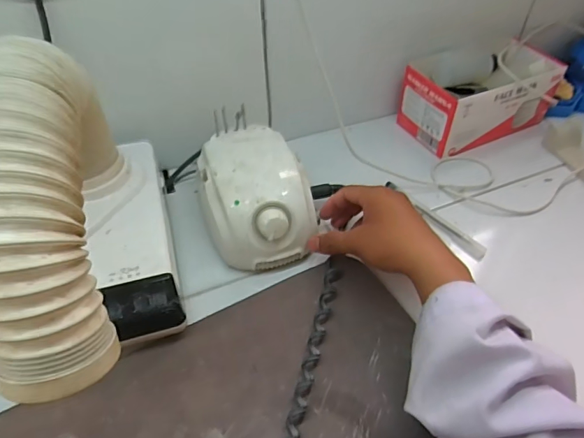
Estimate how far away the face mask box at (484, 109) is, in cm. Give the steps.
Edge pixels: (396, 119), (566, 66)
Physical size ≈ 24.8 cm
Size in pixels = sqrt((566 - 396)^2 + (119 - 66)^2) = 178 px
Focal length ≈ 430 px
Depth = focal length * physical size / size in pixels = 430 * 24.8 / 178 = 59.9 cm
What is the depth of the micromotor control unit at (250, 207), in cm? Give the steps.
Edge pixels: (257, 125), (257, 271)
Physical size ≈ 14.9 cm
Size in pixels = 271 - 125 = 146 px
Depth = focal length * physical size / size in pixels = 430 * 14.9 / 146 = 43.9 cm
